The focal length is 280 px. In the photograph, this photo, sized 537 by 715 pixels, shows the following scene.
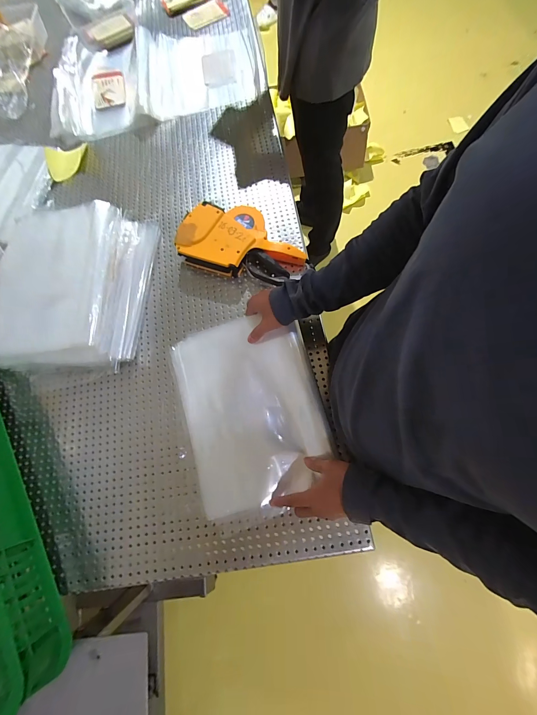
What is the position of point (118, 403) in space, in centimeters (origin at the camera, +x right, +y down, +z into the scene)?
(-28.9, 8.8, 54.3)

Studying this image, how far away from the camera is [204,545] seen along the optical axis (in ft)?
1.526

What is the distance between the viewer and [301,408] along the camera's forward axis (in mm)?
512

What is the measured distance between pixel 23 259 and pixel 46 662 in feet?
2.090

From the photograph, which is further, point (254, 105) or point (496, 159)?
point (254, 105)

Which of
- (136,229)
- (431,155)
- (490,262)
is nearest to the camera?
(490,262)

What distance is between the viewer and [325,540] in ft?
1.487

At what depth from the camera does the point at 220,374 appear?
521 millimetres

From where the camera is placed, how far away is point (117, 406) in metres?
0.542

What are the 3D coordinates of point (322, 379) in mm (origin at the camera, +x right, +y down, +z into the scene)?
(98, 40, 522)

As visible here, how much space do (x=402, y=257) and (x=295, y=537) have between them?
1.464 feet

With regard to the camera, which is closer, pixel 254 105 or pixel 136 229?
pixel 136 229

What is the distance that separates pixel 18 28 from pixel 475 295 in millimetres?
1431

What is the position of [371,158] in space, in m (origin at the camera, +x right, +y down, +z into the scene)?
(0.593, -1.157, 1.643)

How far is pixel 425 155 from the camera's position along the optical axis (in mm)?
1629

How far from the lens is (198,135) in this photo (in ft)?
2.370

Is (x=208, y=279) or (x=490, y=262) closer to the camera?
(x=490, y=262)

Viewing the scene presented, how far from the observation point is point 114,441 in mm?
523

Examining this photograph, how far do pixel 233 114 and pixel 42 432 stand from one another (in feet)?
2.895

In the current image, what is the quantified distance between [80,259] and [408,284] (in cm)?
56.0

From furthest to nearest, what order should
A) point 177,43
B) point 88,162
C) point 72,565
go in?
point 177,43
point 88,162
point 72,565

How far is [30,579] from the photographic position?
433 mm

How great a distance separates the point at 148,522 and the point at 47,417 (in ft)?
0.917
